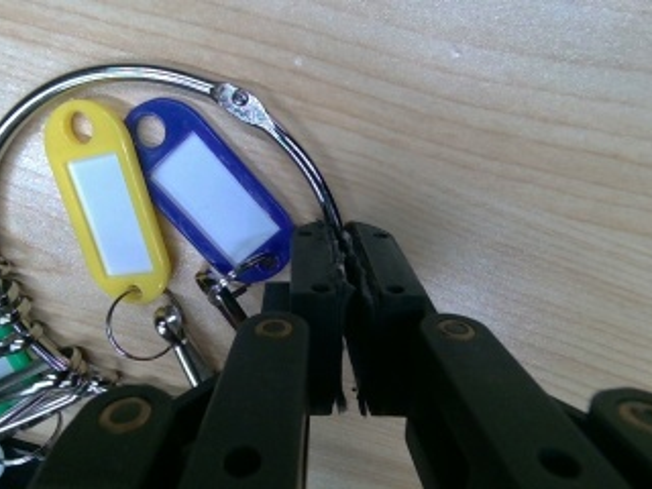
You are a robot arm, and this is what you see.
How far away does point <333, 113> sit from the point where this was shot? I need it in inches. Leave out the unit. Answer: 3.8
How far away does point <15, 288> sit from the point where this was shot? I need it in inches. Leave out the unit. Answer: 4.2
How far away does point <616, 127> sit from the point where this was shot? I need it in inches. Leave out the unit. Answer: 3.9
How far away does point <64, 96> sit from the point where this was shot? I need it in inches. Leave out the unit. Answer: 3.7
